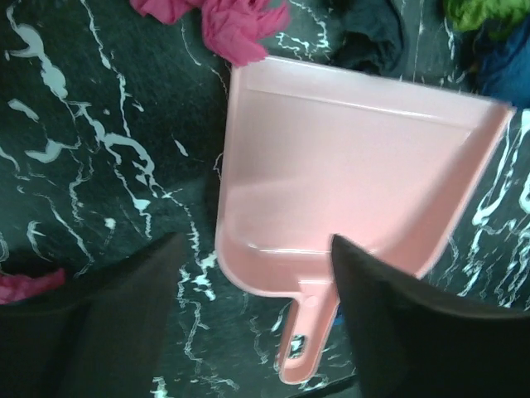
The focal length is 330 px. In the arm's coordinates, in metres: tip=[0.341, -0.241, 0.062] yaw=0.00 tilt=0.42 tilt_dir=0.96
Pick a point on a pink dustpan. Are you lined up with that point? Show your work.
Pink dustpan: at (374, 161)
Going straight down, the gripper lands at: (237, 197)
Offset right in the image ≈ 0.078 m
Offset up in the image ≈ 0.019 m
Image right, in the arm's axes = (cos(yaw), sin(yaw)) = (cos(0.00), sin(0.00)) = (1.000, 0.000)
Image up, in the arm's axes = (-sin(yaw), cos(yaw)) = (0.000, 1.000)
Move = offset right × image right + offset up × image up = 0.078 × (1.000, 0.000) + 0.019 × (0.000, 1.000) = (0.078, 0.019) m
Goal = tip + move = (0.341, -0.241) + (0.078, 0.019) = (0.419, -0.222) m
Length of the move = √(0.078² + 0.019²) = 0.080 m
Lined up (within 0.02 m)? 0.080 ≥ 0.02, so no
